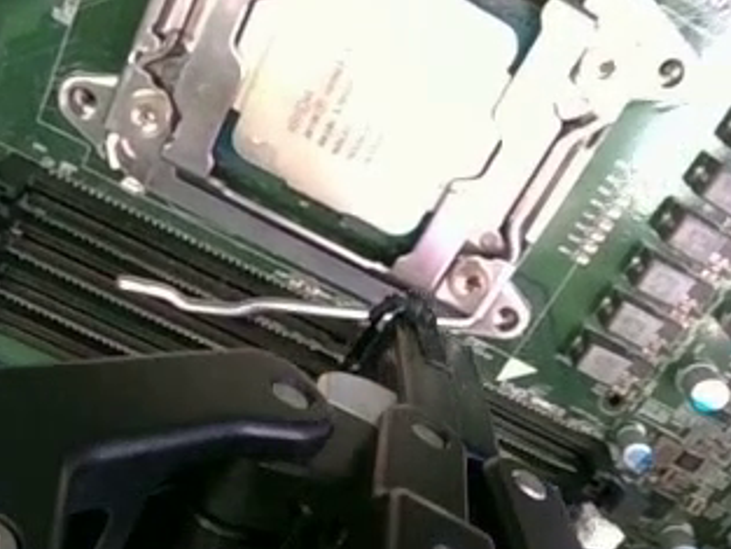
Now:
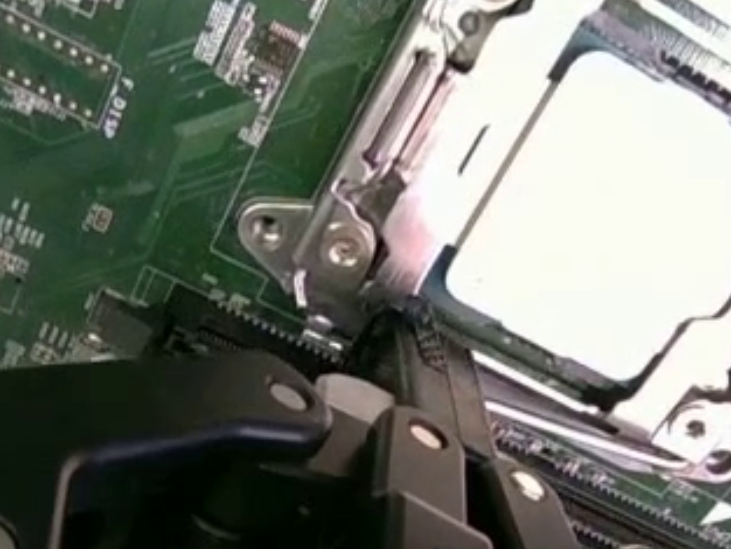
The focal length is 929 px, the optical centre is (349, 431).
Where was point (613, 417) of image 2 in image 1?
[397, 272]
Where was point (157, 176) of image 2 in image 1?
out of view
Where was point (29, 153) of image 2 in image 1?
out of view
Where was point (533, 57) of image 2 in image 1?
out of view
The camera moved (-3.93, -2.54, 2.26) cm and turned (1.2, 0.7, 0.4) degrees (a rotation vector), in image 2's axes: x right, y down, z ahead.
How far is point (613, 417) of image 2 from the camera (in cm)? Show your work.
In image 1: (397, 272)
Lens distortion: small
Corrected for the turn = (397, 272) rotated by (-1.2, -0.7, -0.4) degrees = (384, 292)
Parallax in x = 384 - 613 = -229 px
Pixels from centre = 384 - 349 = 35 px
Depth = (focal length * move right - pixels from centre * move ahead) / parallax = (929 * (-3.93) - 35 * 2.26) / (-229) = (-3650.97 - 79.1) / (-229) = -3730.07 / (-229) = 16.3 cm
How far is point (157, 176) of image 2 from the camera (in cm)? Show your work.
In image 1: out of view, so can't triangulate
Depth: about 15.0 cm
